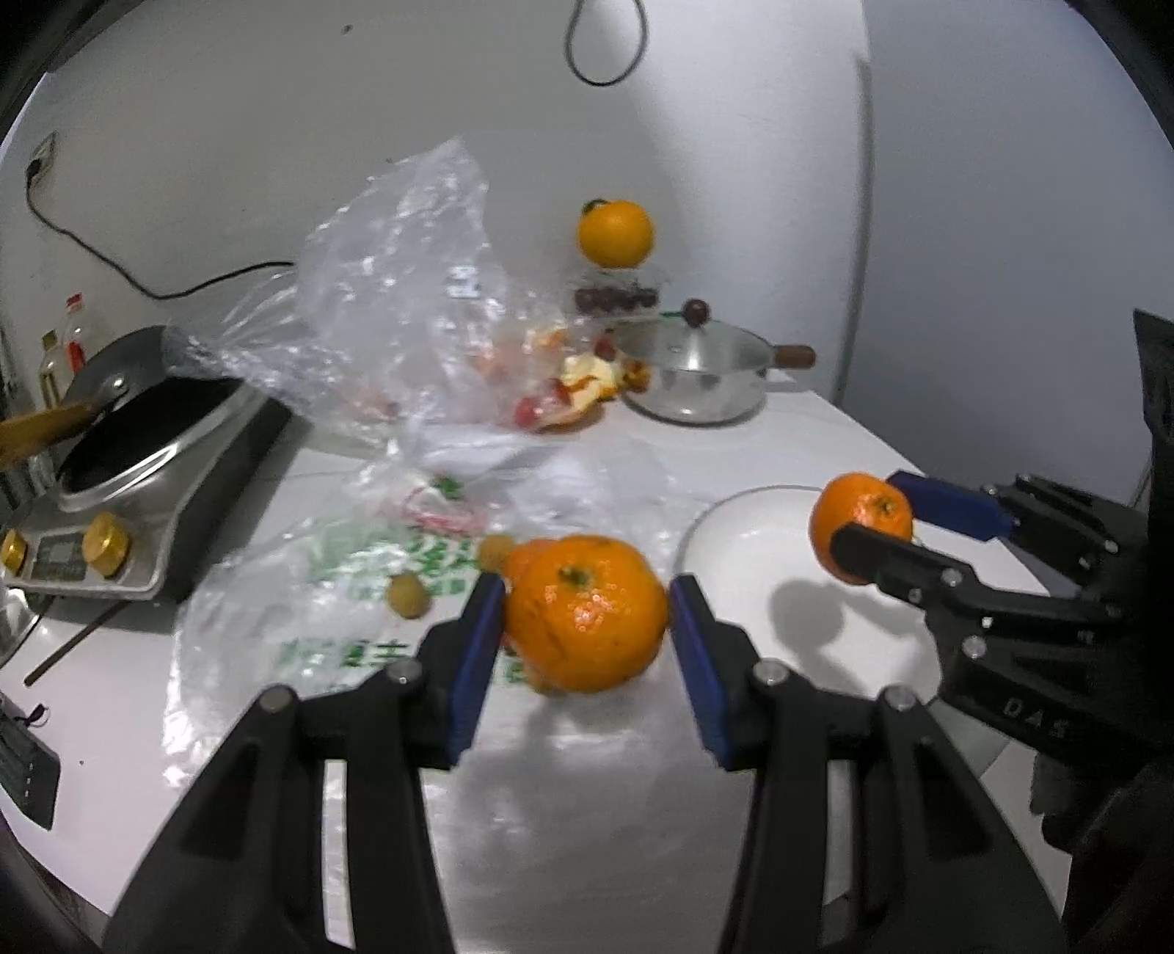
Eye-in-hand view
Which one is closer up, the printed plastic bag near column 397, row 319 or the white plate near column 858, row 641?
Going with the white plate.
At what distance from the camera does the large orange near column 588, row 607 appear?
I'd say 10.3 centimetres.
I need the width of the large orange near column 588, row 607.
Approximately 4.0 centimetres.
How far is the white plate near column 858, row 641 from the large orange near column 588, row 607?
~19.1 centimetres
